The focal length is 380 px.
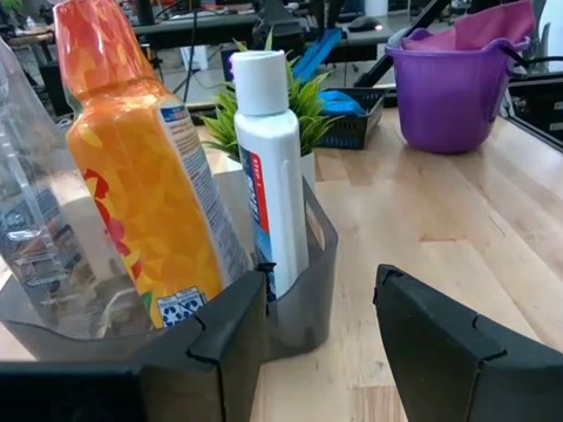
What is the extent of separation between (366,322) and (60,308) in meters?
0.196

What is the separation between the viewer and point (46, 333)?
0.194 m

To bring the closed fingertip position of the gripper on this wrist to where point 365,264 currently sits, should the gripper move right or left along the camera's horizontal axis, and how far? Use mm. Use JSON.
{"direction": "right", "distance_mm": 60}

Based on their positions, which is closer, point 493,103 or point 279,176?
point 279,176

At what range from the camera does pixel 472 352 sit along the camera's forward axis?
60 mm

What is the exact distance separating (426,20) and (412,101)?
246mm

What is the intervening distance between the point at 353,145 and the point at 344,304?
0.304m

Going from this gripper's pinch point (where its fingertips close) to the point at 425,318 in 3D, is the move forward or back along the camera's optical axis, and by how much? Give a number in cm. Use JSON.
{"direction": "back", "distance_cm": 3.4}

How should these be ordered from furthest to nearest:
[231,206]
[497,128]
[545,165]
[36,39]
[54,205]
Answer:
[36,39], [497,128], [545,165], [231,206], [54,205]

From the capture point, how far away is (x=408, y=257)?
0.326m

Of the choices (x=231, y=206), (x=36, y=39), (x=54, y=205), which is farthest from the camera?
(x=36, y=39)

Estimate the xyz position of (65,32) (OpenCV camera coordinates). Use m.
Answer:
(-0.114, -0.094, 0.201)

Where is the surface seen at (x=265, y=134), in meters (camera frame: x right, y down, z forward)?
(-0.007, -0.037, 0.182)

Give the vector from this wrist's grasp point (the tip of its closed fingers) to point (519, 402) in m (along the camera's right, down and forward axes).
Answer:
(0.020, 0.005, -0.060)

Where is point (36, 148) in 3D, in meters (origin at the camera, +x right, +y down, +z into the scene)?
(-0.127, -0.033, 0.199)

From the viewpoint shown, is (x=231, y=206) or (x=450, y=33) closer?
(x=231, y=206)

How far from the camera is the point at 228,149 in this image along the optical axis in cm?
34.1

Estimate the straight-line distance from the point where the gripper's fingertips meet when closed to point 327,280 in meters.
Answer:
0.123

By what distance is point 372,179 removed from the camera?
45.6cm

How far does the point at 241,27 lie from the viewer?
1.108m

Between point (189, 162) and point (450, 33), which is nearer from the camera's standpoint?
point (189, 162)

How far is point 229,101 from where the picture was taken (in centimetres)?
33.7

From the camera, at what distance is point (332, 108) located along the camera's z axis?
50.5cm

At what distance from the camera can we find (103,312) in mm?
287

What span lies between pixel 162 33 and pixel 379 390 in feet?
3.917

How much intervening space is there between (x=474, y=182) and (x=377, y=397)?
0.988ft

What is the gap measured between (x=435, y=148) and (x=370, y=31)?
2.657 ft
